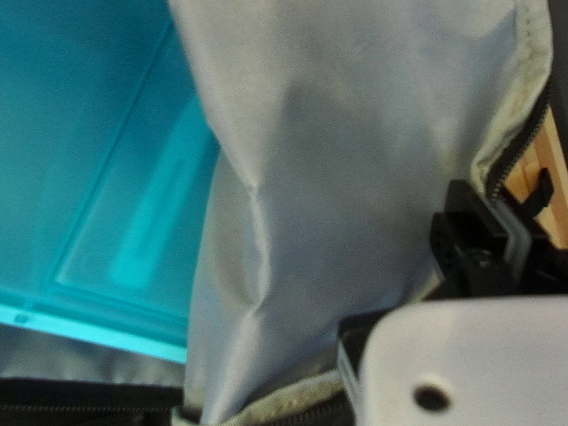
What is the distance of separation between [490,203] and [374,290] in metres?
0.050

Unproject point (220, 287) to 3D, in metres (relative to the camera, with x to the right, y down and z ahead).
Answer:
(-0.020, 0.024, 0.136)

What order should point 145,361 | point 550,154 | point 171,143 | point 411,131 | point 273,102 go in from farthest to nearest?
point 550,154 > point 145,361 > point 171,143 > point 411,131 > point 273,102

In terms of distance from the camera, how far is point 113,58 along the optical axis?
164mm

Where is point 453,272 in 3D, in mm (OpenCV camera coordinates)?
(49, 17, 118)

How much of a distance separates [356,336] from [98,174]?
117 mm

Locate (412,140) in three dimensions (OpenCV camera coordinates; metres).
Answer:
(0.047, -0.027, 0.149)

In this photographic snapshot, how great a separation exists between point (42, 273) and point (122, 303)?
29mm

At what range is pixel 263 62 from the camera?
0.123 meters

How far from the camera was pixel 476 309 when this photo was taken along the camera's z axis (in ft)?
0.251

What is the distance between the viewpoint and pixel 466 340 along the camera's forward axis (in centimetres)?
7.1

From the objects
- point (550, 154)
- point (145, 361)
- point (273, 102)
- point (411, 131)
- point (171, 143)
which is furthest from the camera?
point (550, 154)

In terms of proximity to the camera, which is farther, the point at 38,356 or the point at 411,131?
the point at 38,356

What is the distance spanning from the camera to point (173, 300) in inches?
6.75

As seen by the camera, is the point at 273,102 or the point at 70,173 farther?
the point at 70,173

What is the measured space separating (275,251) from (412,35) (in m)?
0.090

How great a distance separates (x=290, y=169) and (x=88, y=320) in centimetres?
9.8

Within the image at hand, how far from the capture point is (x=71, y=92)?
0.159 meters

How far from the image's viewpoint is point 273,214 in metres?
0.120

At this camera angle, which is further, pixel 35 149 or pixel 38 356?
pixel 38 356

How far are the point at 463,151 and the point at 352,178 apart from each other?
50 mm

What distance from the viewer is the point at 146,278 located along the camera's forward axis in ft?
0.552

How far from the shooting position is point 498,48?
5.80 inches
